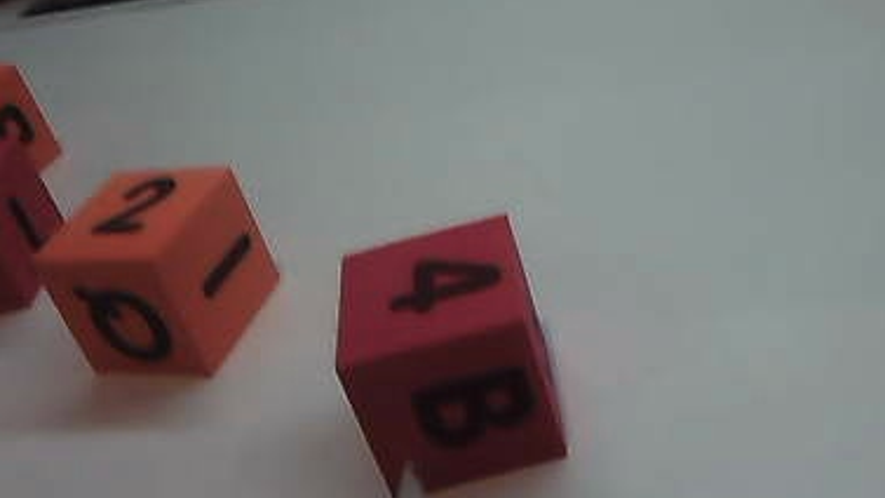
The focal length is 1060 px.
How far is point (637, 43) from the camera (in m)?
0.502
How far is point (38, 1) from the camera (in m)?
0.775
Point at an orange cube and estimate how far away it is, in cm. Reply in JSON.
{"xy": [160, 271], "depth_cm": 34.6}
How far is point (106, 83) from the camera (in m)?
0.614
